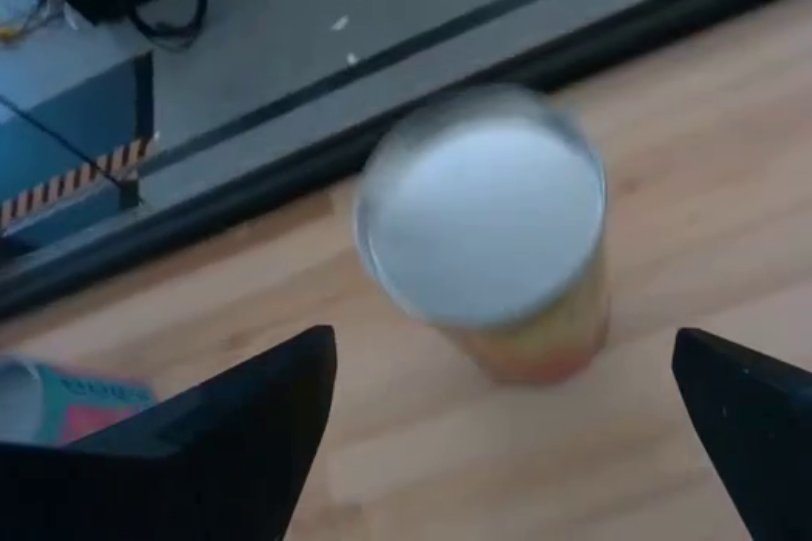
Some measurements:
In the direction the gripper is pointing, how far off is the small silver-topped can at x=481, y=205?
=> 2.6 cm
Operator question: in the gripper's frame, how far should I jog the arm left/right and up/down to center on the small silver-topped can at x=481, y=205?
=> Left: 0.7 cm and up: 2.7 cm
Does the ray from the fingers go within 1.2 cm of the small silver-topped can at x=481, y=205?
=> No
